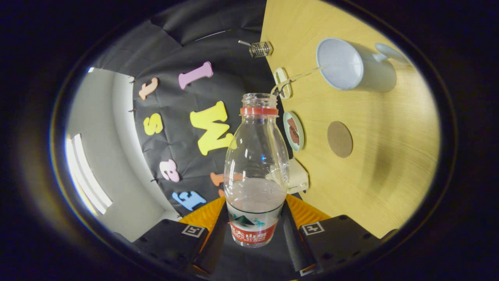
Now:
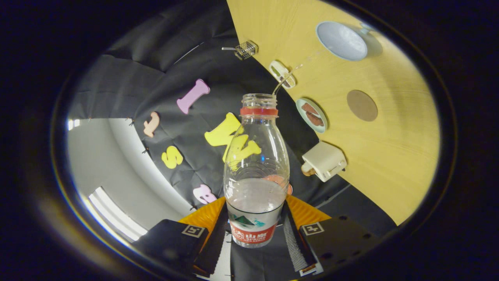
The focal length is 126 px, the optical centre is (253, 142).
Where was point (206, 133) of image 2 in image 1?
[192, 113]
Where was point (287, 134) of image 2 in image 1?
hidden
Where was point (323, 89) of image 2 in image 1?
[311, 110]
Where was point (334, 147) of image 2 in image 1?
[302, 168]
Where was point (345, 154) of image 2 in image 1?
[309, 178]
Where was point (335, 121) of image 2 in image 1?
[311, 144]
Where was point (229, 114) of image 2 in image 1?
[220, 102]
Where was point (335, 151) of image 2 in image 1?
[302, 172]
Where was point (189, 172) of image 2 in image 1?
[163, 144]
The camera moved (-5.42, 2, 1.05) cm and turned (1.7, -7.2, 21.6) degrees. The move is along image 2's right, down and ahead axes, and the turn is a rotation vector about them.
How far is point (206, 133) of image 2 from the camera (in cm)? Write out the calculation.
Same point in image 1: (192, 113)
Lens distortion: too large to triangulate
Depth by eye: about 78.0 cm
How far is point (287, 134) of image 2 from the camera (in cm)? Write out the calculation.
Same point in image 1: hidden, so can't triangulate
Depth by eye: about 78.1 cm
